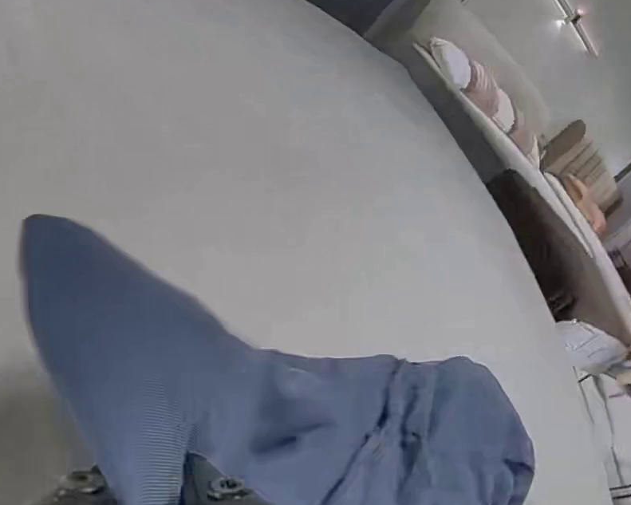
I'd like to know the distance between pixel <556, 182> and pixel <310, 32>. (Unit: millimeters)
4298mm
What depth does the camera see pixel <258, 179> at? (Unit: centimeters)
40.1cm
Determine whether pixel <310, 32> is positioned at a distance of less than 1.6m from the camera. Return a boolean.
True
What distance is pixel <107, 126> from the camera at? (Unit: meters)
0.307m
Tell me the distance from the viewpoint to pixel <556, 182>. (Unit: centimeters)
440.3cm
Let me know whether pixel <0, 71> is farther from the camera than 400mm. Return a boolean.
False
